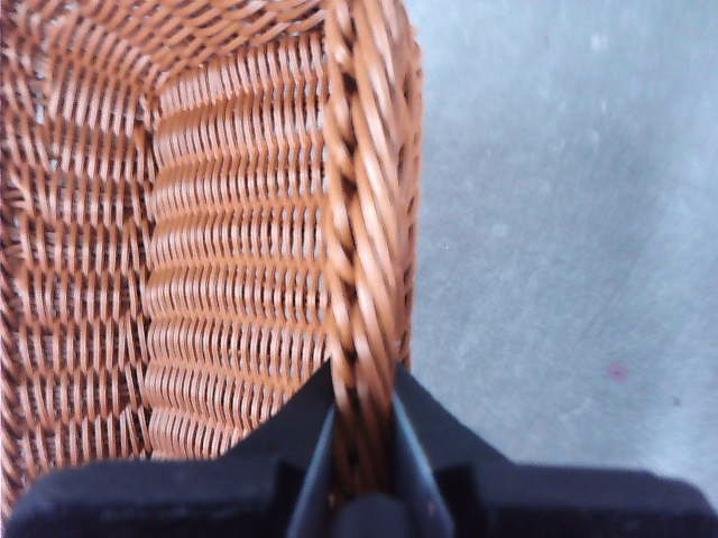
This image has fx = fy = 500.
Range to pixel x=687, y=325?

13.0 in

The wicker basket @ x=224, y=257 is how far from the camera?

7.8 in

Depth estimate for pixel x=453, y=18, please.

17.6 in

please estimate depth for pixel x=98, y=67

8.3 in

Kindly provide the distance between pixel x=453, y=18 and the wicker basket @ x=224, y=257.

13.9 in

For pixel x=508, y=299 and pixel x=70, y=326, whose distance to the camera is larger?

pixel x=508, y=299

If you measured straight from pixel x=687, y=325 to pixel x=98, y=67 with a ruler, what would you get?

14.2 in

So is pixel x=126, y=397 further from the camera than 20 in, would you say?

nope

